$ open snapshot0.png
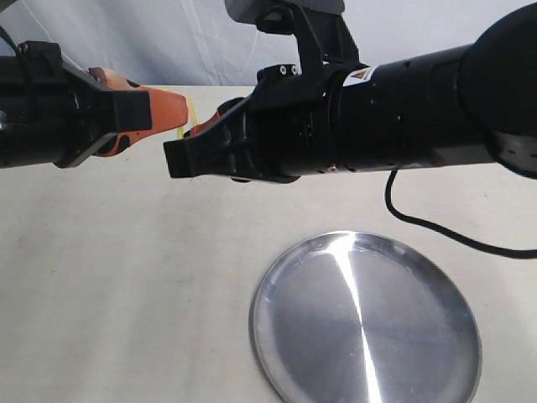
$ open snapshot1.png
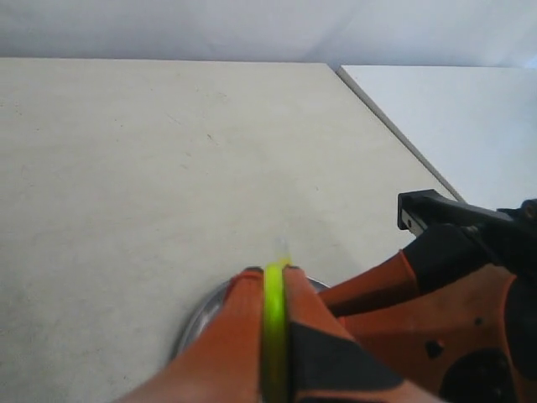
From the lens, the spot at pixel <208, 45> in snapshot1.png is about 30.9 in away.
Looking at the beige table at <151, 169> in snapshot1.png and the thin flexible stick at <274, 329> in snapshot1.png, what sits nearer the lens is the thin flexible stick.
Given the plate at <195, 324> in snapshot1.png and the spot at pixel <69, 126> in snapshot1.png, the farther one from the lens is the spot at pixel <69, 126> in snapshot1.png.
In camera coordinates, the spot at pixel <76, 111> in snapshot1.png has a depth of 21.3 in.
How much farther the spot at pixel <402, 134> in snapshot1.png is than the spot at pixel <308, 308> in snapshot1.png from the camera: 33.1 in.
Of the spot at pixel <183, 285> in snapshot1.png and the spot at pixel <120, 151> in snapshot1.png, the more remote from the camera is the spot at pixel <120, 151> in snapshot1.png.
